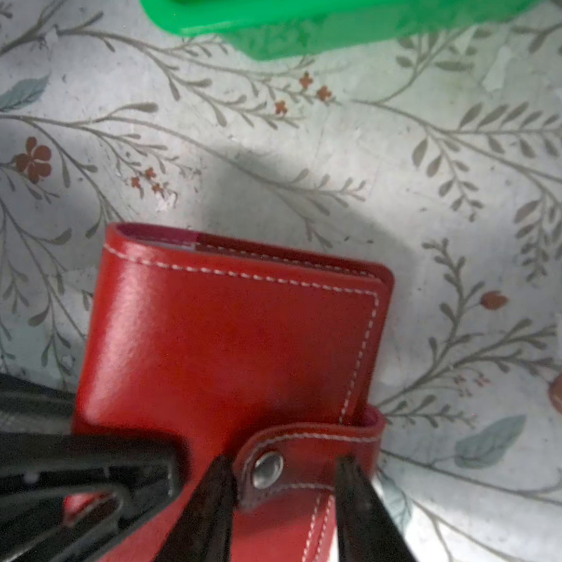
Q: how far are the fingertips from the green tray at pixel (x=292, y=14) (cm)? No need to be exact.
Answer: Something like 10 centimetres.
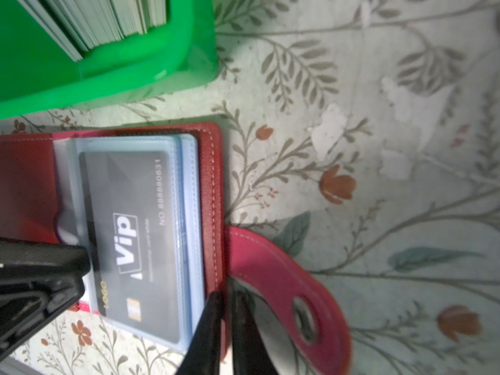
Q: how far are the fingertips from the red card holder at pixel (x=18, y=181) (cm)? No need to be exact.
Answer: Something like 14 centimetres.
